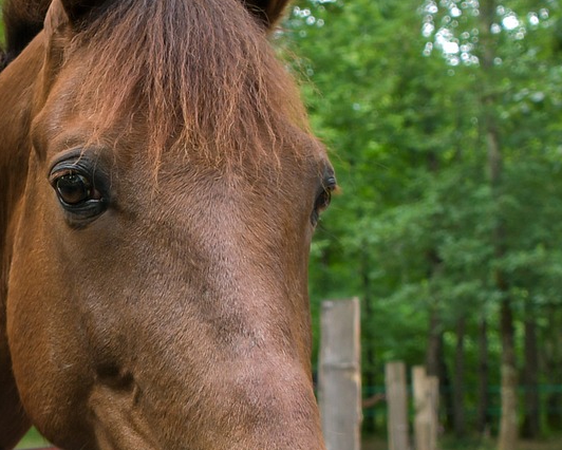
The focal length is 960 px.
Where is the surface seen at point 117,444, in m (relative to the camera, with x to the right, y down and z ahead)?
(-0.25, 0.34, 1.44)

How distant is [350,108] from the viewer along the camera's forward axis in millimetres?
20498

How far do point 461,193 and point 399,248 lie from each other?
177 centimetres

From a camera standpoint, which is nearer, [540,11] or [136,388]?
[136,388]

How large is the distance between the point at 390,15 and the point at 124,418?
71.0 ft

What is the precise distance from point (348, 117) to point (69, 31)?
63.1 feet

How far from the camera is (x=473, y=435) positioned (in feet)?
83.7

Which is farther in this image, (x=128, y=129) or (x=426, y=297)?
(x=426, y=297)

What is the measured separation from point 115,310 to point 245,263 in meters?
0.21

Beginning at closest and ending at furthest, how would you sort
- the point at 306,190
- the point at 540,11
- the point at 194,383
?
the point at 194,383 → the point at 306,190 → the point at 540,11

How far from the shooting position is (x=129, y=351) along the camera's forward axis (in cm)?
142

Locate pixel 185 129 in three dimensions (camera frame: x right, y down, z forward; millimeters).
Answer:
(-151, -148, 1508)

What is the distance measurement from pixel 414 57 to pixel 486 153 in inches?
133

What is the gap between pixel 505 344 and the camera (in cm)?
2019

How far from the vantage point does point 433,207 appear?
2086cm

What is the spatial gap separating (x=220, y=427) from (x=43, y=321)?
0.42 m

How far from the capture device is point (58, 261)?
152 centimetres

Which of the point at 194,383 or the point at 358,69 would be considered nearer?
the point at 194,383

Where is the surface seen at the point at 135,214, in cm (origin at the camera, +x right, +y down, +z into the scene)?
(-22, -2, 146)

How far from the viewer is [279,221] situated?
153 cm

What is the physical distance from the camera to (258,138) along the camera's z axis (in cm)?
157

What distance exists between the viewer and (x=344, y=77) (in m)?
21.1

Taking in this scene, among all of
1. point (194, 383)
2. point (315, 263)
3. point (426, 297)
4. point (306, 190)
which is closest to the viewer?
point (194, 383)
